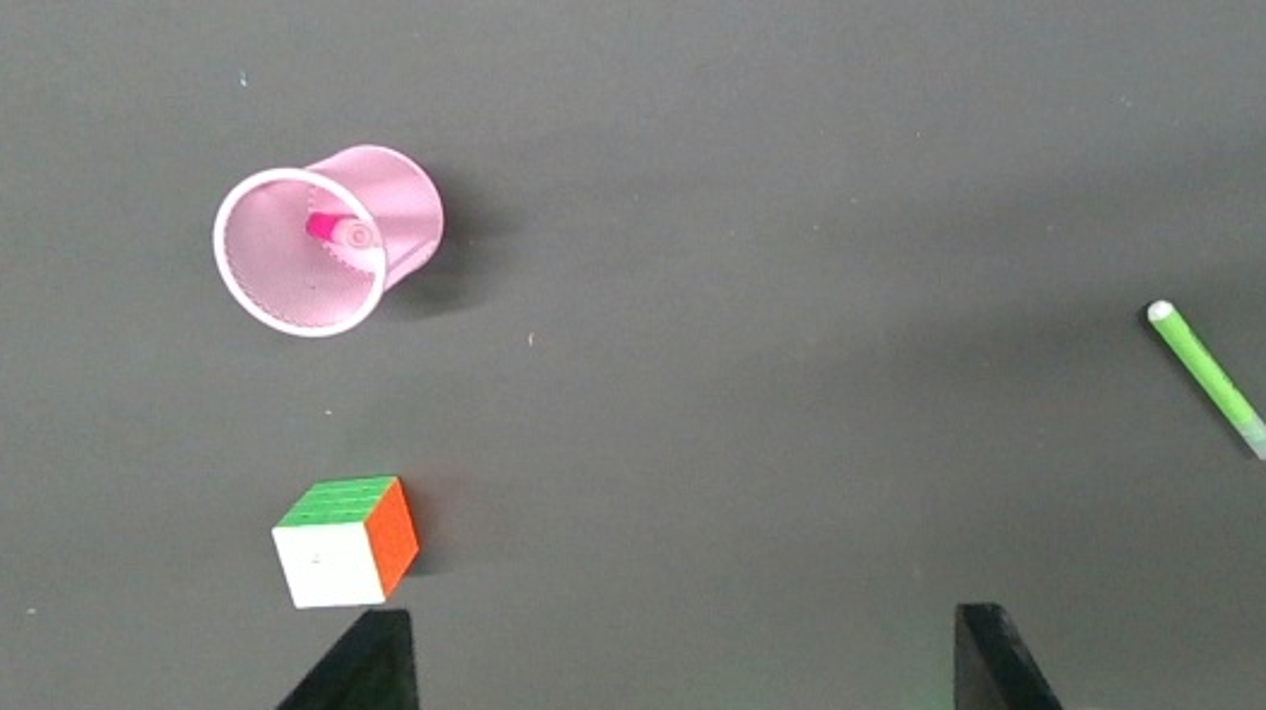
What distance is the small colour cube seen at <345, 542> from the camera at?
That's 581 mm.
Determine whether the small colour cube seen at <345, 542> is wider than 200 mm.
no
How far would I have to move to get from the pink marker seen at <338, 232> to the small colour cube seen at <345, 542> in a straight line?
Estimated: 213 mm.
